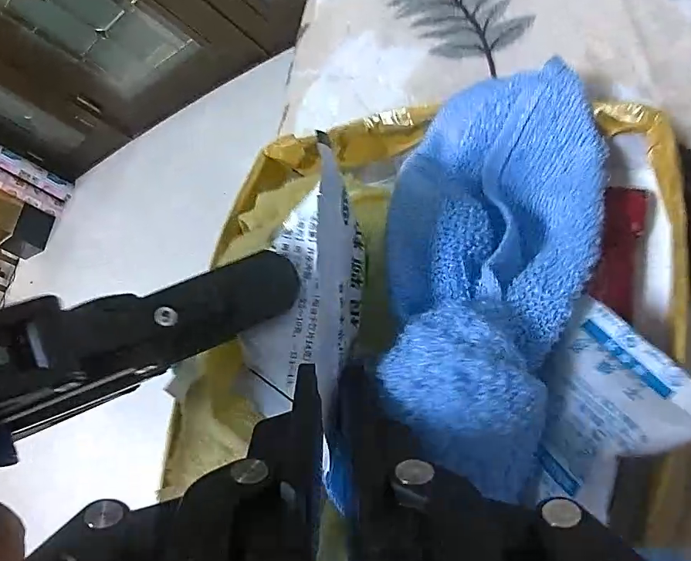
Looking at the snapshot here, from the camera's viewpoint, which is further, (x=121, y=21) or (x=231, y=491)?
(x=121, y=21)

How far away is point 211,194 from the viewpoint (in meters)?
1.204

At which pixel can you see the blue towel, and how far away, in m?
[500,273], 0.120 m

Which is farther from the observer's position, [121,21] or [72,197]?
[72,197]

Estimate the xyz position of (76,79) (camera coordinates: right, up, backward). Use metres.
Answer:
(-0.994, 0.733, -1.442)

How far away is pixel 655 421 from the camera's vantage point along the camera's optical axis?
0.302 feet

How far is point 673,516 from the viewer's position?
11.4 centimetres

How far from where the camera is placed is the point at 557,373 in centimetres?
11.0

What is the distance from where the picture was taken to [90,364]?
0.084m

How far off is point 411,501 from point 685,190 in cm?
14.9

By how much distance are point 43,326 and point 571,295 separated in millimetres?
122

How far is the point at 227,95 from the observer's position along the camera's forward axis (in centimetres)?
136.0

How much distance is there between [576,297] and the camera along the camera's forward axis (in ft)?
0.382

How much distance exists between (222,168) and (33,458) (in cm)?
142.7

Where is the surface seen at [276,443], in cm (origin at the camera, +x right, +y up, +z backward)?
(-1.4, -3.3, -9.2)

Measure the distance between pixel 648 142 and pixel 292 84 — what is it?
0.271 meters

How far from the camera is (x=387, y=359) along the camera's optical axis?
4.25 inches

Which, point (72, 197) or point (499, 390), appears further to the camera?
point (72, 197)
